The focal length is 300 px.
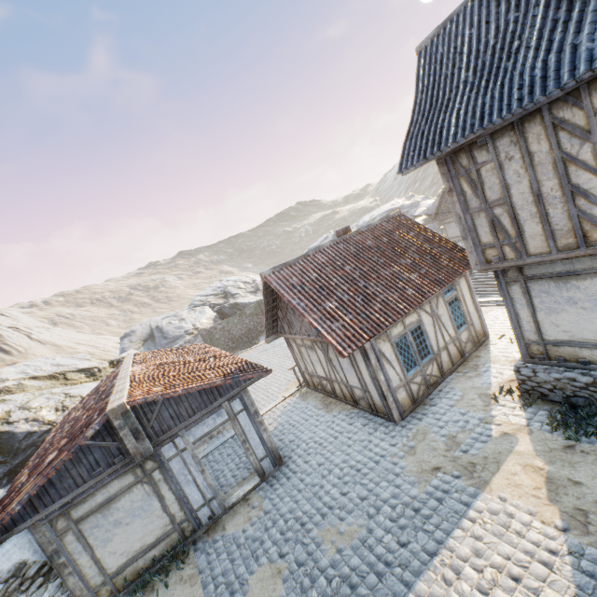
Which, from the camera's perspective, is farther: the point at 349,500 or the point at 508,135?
the point at 349,500

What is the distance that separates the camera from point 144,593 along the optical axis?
7512 millimetres

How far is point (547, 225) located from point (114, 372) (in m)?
18.4

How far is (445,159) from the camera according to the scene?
6.99 meters

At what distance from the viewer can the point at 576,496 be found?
5.62 m

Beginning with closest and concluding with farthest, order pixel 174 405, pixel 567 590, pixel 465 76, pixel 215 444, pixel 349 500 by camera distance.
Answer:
pixel 567 590, pixel 465 76, pixel 349 500, pixel 174 405, pixel 215 444

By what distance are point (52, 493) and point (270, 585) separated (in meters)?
5.53

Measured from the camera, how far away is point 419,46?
8234 mm

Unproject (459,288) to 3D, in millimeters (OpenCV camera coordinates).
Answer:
(6123, -373, 11359)

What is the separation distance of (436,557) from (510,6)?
1096cm

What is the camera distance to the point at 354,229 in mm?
54094

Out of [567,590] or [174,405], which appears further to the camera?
[174,405]

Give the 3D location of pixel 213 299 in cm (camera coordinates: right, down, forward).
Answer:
(-1055, 17, 3691)

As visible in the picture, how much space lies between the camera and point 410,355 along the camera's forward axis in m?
9.95

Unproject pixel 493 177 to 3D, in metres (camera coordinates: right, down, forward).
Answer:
(4.19, -2.59, 6.40)

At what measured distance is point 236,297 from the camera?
121ft

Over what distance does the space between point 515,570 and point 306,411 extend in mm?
8228

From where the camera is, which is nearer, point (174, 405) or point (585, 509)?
point (585, 509)

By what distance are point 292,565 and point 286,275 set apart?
798 centimetres

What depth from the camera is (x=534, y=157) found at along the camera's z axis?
571cm

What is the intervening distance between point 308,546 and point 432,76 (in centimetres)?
1175

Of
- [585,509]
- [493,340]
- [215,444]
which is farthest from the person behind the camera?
[215,444]

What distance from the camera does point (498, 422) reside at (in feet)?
26.2
